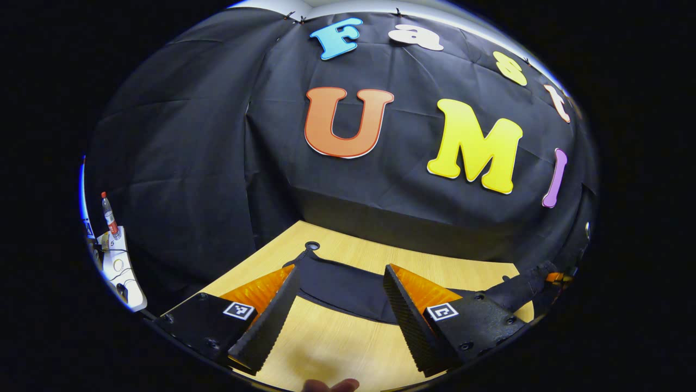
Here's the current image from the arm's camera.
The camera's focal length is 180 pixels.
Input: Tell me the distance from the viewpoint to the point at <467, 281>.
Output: 18.1 inches
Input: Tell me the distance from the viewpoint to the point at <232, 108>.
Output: 19.9 inches
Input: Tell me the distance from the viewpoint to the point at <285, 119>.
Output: 22.9 inches
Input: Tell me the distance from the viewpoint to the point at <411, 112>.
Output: 18.8 inches
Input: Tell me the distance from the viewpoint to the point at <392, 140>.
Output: 20.5 inches
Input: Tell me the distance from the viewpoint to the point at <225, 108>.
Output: 19.0 inches
